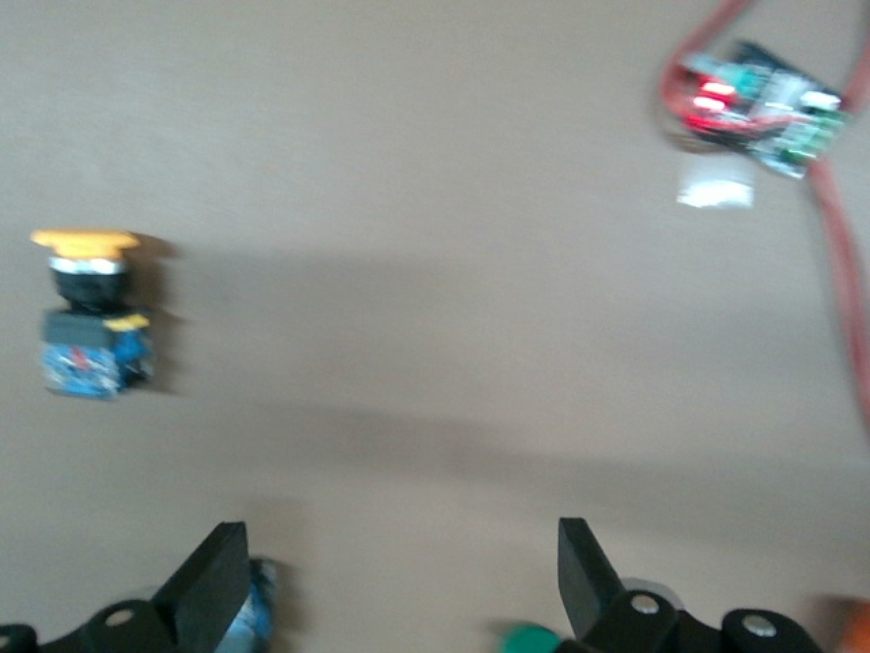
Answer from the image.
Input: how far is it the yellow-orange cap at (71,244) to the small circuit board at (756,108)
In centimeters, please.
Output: 30.2 centimeters.
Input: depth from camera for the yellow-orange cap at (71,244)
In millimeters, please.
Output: 238 millimeters.
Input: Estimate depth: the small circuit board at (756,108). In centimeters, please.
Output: 21.1 centimeters.
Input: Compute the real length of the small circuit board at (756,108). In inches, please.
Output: 2.6 inches.
